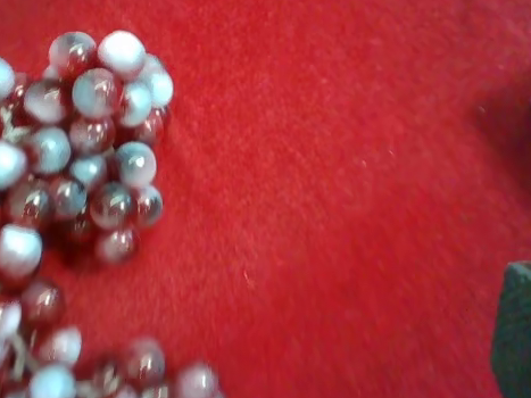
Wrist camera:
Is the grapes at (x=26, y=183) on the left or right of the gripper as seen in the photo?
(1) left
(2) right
(1) left
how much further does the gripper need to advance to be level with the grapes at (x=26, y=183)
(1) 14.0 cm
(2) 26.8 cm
(1) 14.0 cm
